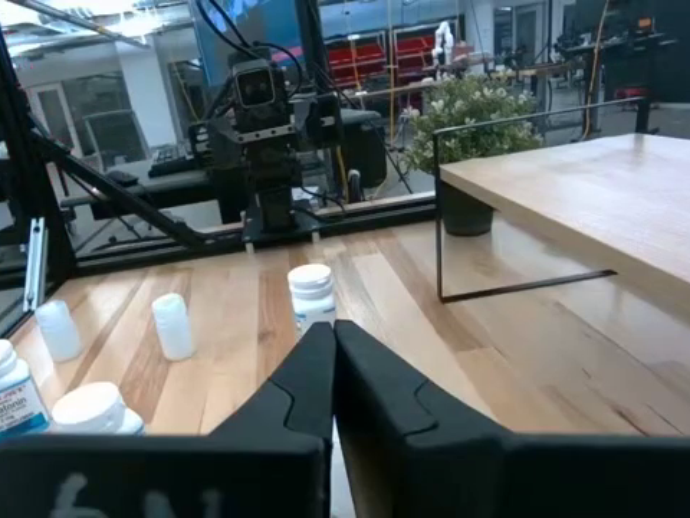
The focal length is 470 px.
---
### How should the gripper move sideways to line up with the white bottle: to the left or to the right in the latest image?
left

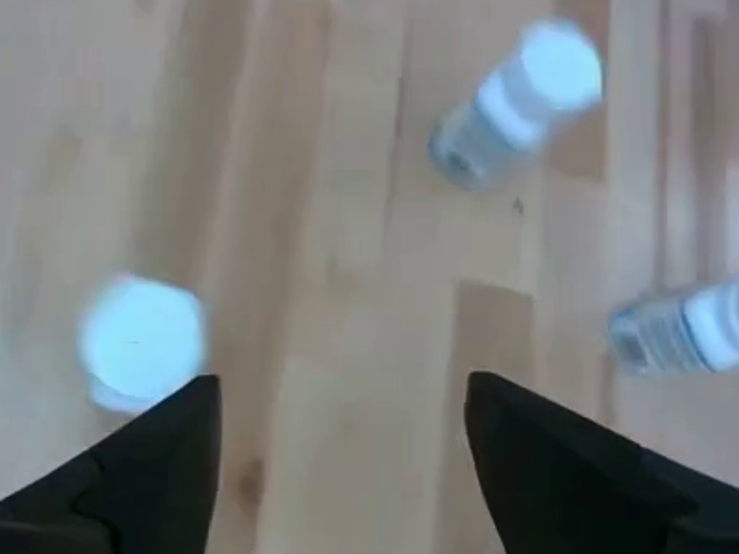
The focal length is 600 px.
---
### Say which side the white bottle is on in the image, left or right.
right

